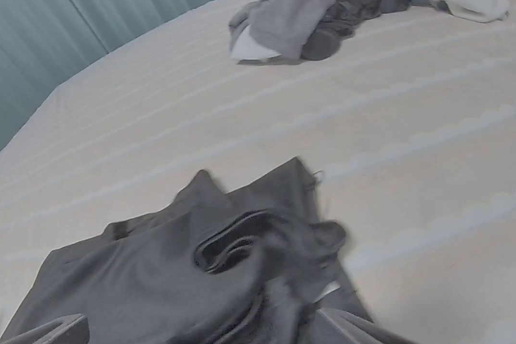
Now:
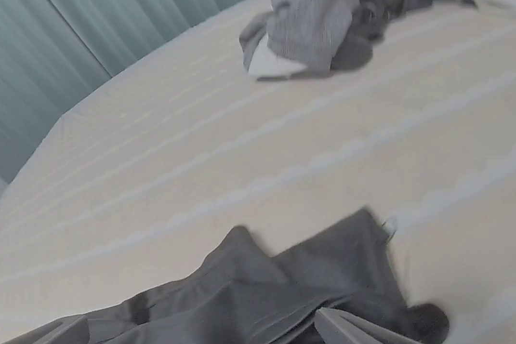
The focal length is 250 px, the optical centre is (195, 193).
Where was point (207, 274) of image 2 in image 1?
[175, 205]
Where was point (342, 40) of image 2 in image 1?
[311, 32]
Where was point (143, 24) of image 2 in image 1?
[145, 5]
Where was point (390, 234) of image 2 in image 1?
[318, 181]
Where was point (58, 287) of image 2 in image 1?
[50, 228]
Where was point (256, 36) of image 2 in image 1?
[243, 24]
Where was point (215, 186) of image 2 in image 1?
[190, 145]
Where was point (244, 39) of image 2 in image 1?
[233, 26]
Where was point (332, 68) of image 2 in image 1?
[302, 56]
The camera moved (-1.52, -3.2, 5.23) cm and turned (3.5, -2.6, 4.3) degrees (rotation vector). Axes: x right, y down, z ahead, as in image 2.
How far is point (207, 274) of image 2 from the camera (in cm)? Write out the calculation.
Match in image 1: (175, 205)
Lens distortion: small
Without the rotation = (175, 205) rotated by (-3.5, 2.6, -4.3) degrees = (188, 221)
Shift in y = 221 - 274 = -53 px
Pixels from centre = 221 - 193 = 28 px
Depth = (focal length * move down - pixels from centre * move ahead) / shift = (250 * (-3.2) - 28 * 5.23) / (-53) = (-800 - 146.44) / (-53) = -946.44 / (-53) = 17.9 cm
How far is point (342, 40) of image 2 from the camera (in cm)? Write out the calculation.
Match in image 1: (311, 32)
Lens distortion: too large to triangulate
Estimated depth: about 22.5 cm
